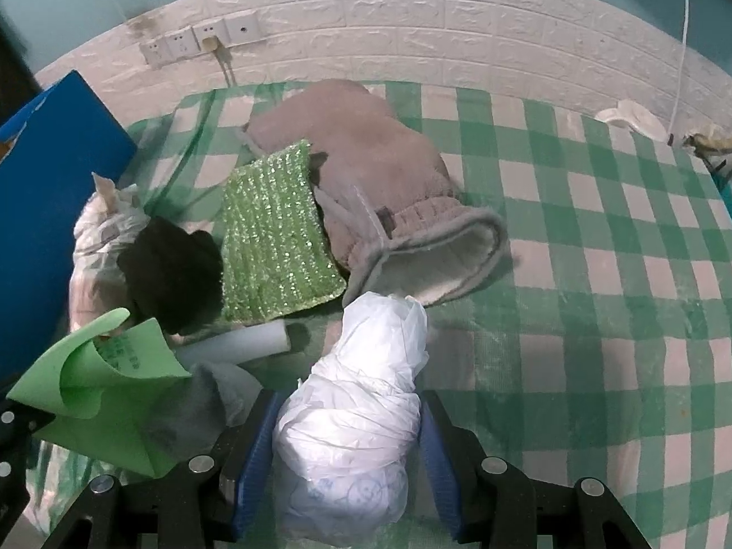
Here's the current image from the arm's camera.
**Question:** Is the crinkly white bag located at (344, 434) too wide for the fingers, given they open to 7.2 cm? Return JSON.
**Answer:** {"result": false}

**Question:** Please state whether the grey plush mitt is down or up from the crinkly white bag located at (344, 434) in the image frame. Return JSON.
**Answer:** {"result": "up"}

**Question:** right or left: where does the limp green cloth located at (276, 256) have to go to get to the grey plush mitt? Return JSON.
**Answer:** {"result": "right"}

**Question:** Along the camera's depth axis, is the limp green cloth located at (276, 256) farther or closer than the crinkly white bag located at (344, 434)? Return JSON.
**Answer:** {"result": "farther"}

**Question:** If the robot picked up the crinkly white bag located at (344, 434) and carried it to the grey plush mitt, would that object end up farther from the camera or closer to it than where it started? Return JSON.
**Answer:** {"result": "farther"}

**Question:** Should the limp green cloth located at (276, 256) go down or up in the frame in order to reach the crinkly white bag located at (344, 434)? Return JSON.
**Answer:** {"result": "down"}

